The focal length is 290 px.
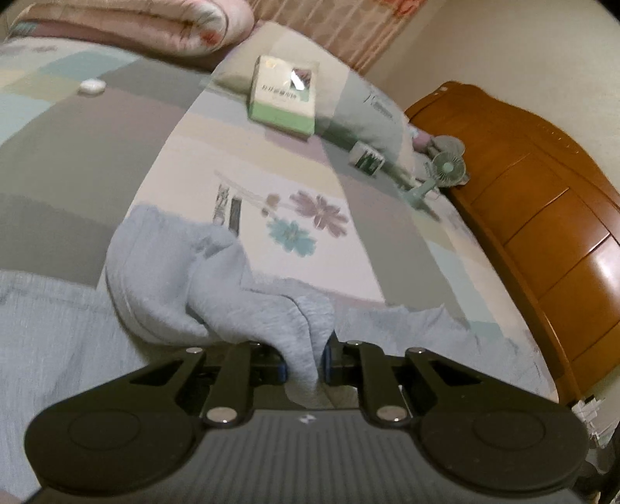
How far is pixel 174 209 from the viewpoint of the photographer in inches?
11.63

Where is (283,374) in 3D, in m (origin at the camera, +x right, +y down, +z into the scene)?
(-0.008, 0.041, 0.101)

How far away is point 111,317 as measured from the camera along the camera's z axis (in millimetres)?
183

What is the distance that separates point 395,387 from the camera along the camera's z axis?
7.3 cm

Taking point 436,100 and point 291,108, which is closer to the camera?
point 291,108

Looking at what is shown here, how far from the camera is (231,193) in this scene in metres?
0.376

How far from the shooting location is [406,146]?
82.4 cm

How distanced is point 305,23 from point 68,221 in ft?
7.792

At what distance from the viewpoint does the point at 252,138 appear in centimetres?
52.8

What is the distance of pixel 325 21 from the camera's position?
5.573 ft

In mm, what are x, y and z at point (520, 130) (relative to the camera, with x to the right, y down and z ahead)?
(999, -616, 965)

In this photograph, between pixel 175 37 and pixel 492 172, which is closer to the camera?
pixel 175 37

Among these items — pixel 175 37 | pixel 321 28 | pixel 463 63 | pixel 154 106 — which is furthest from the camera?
pixel 321 28

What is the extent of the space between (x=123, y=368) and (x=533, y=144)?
1.473 metres

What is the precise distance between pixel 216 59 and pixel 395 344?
0.894 meters

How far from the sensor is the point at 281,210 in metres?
0.414

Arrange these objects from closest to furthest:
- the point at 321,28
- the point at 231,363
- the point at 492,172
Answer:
the point at 231,363 < the point at 492,172 < the point at 321,28

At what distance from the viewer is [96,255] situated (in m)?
0.205

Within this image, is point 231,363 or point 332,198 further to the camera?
point 332,198

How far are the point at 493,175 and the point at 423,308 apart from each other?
95.8 cm

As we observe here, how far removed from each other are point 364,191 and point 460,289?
0.312 m

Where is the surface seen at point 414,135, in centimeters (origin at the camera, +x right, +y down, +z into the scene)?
(45.5, -53.7, 108.0)

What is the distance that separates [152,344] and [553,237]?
1142mm
